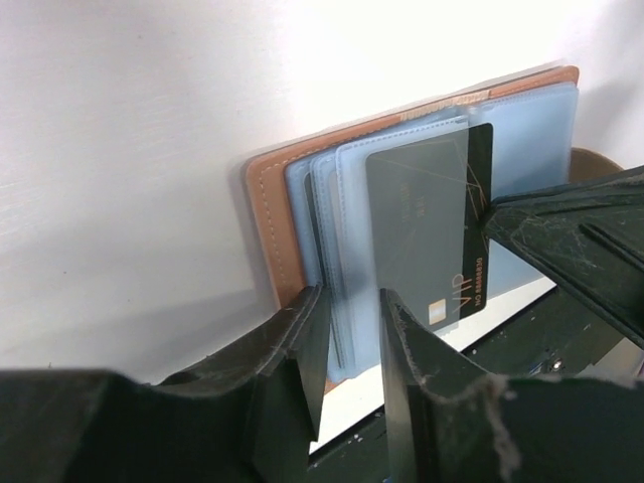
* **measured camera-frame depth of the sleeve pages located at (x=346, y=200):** 141 millimeters
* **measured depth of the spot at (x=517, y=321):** 268 millimeters
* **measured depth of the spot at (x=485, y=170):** 167 millimeters
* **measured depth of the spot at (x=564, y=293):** 288 millimeters
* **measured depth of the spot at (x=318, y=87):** 133 millimeters
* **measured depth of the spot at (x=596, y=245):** 152 millimeters
